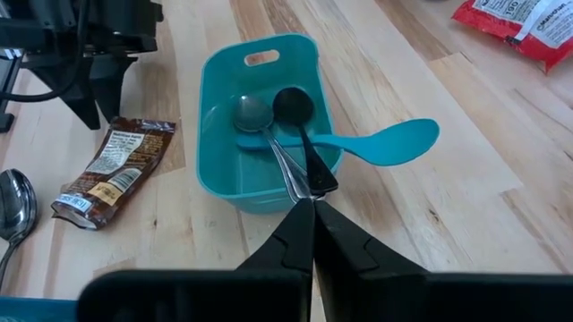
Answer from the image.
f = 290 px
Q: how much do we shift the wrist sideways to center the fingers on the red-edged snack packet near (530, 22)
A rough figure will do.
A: Right by 21 cm.
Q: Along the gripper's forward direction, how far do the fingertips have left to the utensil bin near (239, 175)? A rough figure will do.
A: Around 15 cm.
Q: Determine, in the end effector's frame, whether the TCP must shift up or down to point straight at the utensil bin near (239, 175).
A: Down.
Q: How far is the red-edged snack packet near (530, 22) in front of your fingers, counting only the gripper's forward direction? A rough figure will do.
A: Around 20 cm.
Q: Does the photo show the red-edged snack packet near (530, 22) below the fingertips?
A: No.
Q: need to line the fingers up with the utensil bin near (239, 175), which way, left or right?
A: Left.
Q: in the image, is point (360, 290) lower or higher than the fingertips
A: Lower.
